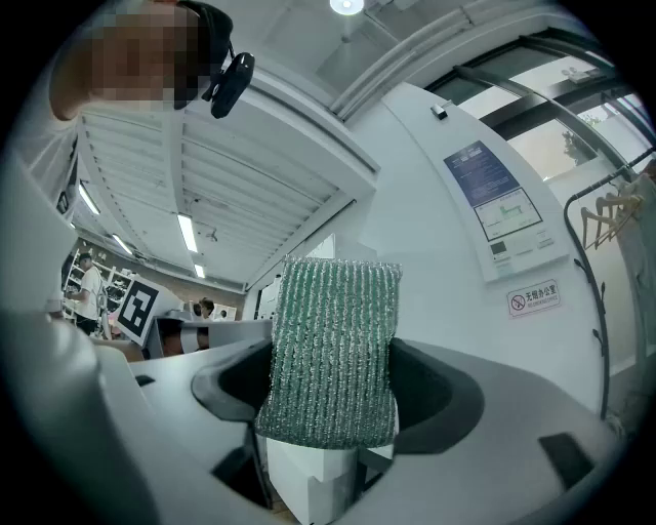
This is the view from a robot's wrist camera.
Is pixel (436, 253) more than 200 centimeters from where the picture was taken? Answer yes or no.
No
Depth of pixel (384, 191) from the viewer (cm)?
124.1 centimeters
Depth check: which is nearer the camera, pixel (258, 145) or pixel (257, 375)?
Pixel (257, 375)
How long would a straight line from pixel (257, 375) to pixel (258, 145) be (cm)?
168.2 centimeters
Pixel (295, 175) further away than pixel (330, 294)? Answer yes or no.
Yes
Guess how far pixel (313, 360) is from the lens. [cm]
9.2 centimeters
